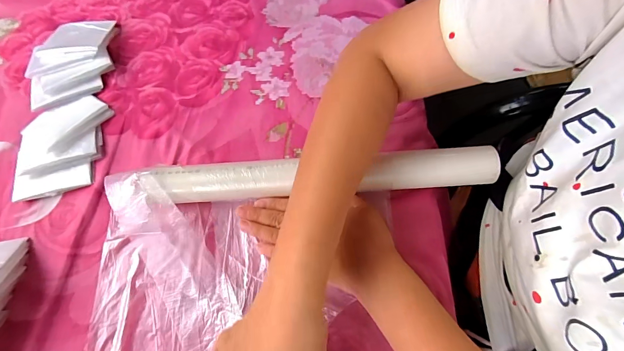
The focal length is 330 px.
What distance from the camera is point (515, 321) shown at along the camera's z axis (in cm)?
32.2

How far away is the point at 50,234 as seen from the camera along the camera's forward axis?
0.354 metres

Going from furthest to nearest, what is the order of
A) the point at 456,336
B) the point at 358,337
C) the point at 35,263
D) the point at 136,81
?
1. the point at 136,81
2. the point at 35,263
3. the point at 358,337
4. the point at 456,336

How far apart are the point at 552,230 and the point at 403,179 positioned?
132 millimetres

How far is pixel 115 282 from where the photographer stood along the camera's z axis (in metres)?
0.334

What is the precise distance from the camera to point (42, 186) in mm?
363

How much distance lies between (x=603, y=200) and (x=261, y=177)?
0.873 feet

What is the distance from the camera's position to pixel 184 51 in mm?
430

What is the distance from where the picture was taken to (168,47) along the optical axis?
0.433 metres

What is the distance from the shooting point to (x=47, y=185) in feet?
1.195

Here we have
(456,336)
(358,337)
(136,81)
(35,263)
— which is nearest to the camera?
(456,336)

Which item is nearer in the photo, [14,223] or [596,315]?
[596,315]

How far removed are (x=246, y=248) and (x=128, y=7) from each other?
378 millimetres

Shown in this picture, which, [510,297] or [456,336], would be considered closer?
[456,336]

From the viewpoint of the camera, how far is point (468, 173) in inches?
12.96

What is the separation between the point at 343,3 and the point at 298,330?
409 millimetres

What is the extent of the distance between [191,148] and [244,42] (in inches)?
6.37

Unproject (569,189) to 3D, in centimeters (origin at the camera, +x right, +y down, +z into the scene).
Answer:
(17.2, 0.9, 22.0)

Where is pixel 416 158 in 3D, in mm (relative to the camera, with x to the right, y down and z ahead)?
(106, -17, 337)

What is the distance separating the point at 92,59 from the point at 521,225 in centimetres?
49.4

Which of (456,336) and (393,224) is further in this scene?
(393,224)

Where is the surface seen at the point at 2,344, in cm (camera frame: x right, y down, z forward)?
(-29.5, 16.1, 31.5)

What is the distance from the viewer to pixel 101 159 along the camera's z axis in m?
0.378
